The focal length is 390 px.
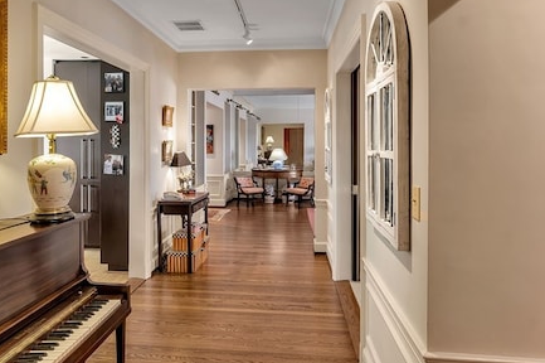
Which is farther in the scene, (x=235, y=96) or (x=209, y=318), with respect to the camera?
(x=235, y=96)

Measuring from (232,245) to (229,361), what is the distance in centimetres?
320

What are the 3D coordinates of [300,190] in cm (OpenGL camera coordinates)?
(69, -22, -1002)

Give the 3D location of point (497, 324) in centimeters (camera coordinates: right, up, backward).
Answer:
(79, -50, -145)

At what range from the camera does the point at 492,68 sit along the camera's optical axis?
53.9 inches

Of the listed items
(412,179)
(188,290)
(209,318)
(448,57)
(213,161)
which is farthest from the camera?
(213,161)

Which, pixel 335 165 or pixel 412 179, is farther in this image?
pixel 335 165

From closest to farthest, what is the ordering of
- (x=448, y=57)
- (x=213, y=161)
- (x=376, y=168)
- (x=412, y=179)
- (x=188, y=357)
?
(x=448, y=57) → (x=412, y=179) → (x=376, y=168) → (x=188, y=357) → (x=213, y=161)

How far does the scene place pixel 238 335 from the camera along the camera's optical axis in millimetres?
3173

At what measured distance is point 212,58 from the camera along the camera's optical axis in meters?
5.28

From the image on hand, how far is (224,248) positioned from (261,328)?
256 centimetres

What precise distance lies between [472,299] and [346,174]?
9.56 ft

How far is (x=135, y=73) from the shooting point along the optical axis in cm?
422

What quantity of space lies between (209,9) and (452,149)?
10.7 ft

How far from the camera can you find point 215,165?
10.0m

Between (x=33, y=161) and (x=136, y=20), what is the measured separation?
2.58 meters

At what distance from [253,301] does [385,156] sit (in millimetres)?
2438

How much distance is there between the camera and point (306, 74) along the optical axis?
207 inches

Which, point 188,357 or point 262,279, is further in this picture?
point 262,279

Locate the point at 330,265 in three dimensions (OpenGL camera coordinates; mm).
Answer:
(696, -1008, -4874)

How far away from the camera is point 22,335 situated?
157cm

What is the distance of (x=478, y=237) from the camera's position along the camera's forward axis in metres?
1.42

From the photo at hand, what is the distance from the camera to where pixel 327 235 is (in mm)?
5266
